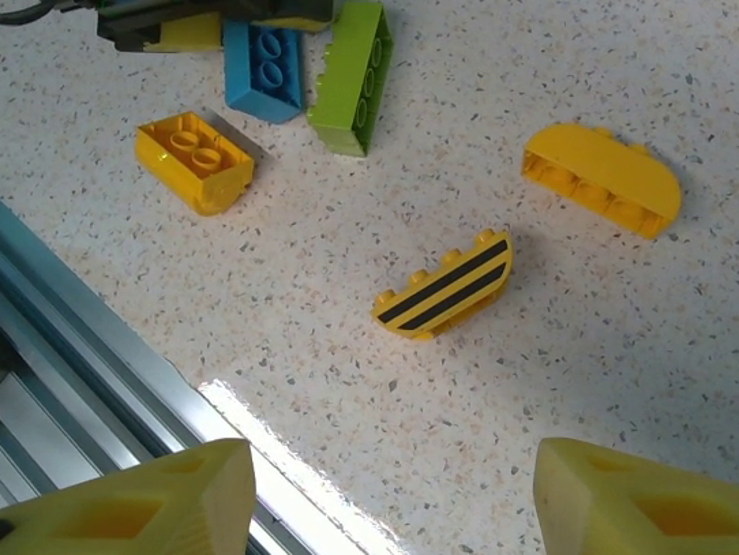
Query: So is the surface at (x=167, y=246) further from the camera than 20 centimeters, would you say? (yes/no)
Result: yes
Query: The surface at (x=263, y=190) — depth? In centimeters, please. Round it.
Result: About 27 centimeters.
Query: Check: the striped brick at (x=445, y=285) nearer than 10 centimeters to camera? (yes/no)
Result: no
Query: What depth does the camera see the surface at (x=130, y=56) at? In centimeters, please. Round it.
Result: Somewhere near 31 centimeters.
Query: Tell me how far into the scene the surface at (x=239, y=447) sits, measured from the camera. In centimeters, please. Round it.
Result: I'd estimate 9 centimeters.
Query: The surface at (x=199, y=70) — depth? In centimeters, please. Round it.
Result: Around 29 centimeters.
